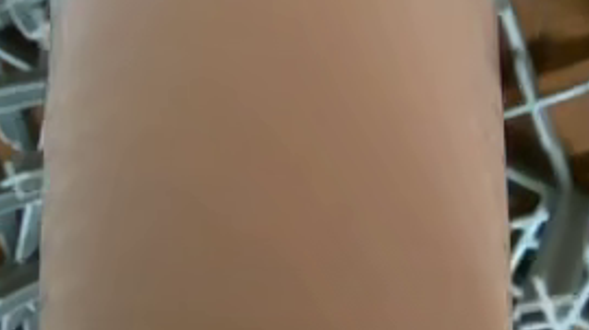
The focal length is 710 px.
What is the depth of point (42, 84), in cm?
30.2
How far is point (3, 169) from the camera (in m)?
0.356
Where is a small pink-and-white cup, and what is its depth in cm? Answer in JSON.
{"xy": [273, 199], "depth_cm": 7.5}
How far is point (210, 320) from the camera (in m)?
0.074
